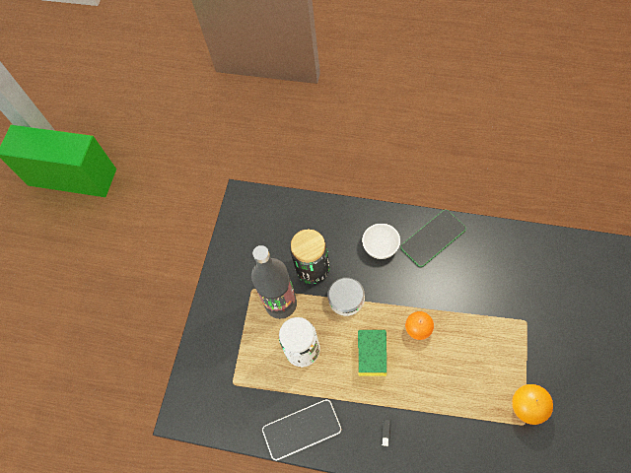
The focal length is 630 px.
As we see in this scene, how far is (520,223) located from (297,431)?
0.72 meters

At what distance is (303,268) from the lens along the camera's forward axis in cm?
140.1

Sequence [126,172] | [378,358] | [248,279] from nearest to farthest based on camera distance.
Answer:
[378,358] → [248,279] → [126,172]

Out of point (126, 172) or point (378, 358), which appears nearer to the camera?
point (378, 358)

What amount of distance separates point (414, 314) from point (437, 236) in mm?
228

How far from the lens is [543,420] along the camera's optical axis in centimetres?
126.7

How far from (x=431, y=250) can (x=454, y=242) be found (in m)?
0.06

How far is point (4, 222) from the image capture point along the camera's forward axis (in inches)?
104.13

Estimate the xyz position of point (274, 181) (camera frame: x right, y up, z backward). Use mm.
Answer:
(-172, 230, -2624)

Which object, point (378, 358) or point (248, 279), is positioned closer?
point (378, 358)

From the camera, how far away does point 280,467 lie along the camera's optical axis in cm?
214.3

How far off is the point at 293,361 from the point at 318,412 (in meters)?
0.12

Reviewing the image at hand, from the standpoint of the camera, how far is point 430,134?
2.66m

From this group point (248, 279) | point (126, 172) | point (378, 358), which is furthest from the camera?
point (126, 172)

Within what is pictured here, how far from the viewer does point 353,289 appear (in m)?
1.44

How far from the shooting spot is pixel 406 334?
1.42 m

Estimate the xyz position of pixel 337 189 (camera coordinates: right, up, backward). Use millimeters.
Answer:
(92, 193, -2584)

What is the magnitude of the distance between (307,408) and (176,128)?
5.777 feet

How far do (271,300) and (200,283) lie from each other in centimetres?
25.8

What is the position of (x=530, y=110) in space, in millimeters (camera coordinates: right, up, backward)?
(921, 537, -2671)

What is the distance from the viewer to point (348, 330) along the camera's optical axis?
56.37 inches

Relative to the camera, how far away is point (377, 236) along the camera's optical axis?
1.52 m
